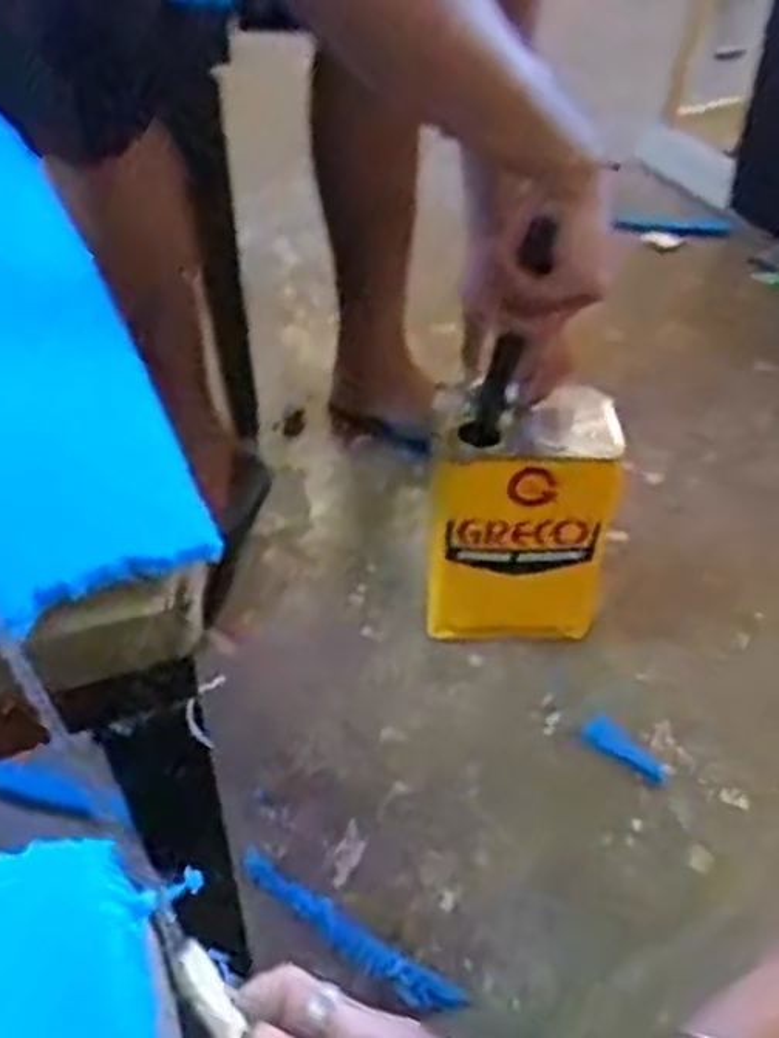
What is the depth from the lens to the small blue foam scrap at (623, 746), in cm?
90.7
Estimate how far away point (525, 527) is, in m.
0.899
